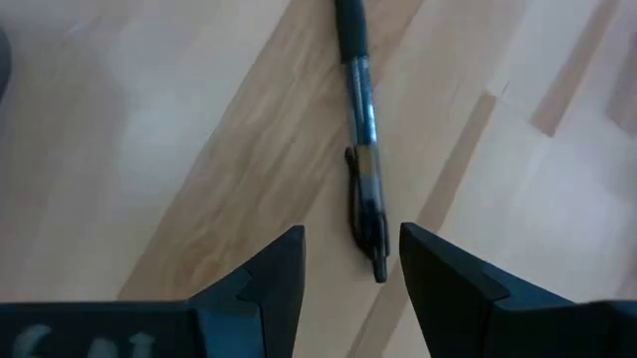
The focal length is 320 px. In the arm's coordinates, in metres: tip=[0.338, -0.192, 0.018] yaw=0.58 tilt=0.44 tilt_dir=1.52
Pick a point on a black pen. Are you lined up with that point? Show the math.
Black pen: pixel (368, 220)
Going straight down, the gripper lands at: (333, 229)
Error right in the picture ~ 0.013 m
Error up in the picture ~ 0.003 m
Picture right, in the arm's axes = (cos(yaw), sin(yaw)) = (cos(0.58), sin(0.58)) = (0.836, 0.548)
Picture up, in the arm's axes = (-sin(yaw), cos(yaw)) = (-0.548, 0.836)
Move = error right * picture right + error up * picture up = 0.013 * (0.836, 0.548) + 0.003 * (-0.548, 0.836) = (0.009, 0.010) m
Goal = tip + move = (0.338, -0.192) + (0.009, 0.010) = (0.347, -0.182) m
Distance to move = sqrt(0.009**2 + 0.010**2) = 0.013 m
Lined up (within 0.02 m)? 0.013 < 0.02, so yes
